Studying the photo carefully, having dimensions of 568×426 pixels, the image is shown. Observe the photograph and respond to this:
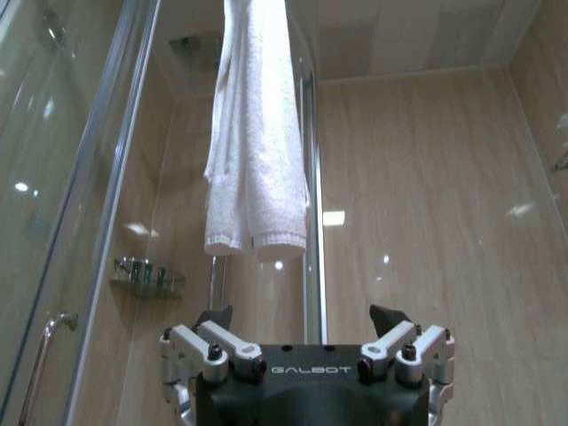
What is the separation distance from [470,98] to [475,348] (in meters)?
0.966

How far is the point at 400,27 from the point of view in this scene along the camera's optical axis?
4.635ft

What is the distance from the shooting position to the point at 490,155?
1386 mm

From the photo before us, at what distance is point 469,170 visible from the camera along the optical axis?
1371 mm

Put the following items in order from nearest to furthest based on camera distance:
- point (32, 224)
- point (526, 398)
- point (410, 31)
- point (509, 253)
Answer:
point (32, 224) < point (526, 398) < point (509, 253) < point (410, 31)

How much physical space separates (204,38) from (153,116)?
409 millimetres

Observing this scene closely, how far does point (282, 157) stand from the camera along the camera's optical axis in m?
0.533

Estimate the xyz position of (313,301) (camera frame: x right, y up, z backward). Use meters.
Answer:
(0.085, -0.194, -0.896)

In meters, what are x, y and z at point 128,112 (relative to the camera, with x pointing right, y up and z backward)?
(-0.308, 0.154, -0.561)

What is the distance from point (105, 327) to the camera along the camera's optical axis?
3.649ft

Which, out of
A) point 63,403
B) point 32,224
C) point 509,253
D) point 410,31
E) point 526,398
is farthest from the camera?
point 410,31

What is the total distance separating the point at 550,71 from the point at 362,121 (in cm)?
82.8

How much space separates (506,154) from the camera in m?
1.377

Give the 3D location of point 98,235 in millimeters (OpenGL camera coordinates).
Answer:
(-317, -23, -484)

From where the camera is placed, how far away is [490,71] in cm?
155.3

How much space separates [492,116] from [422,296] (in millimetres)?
828

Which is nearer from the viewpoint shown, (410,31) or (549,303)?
(549,303)

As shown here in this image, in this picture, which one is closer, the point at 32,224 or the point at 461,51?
the point at 32,224

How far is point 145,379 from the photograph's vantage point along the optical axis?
1.202m

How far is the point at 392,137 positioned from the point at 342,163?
0.933ft

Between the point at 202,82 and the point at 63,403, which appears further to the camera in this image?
the point at 202,82

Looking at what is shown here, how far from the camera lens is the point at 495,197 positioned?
1.312 metres

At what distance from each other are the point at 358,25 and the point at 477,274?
100.8 centimetres
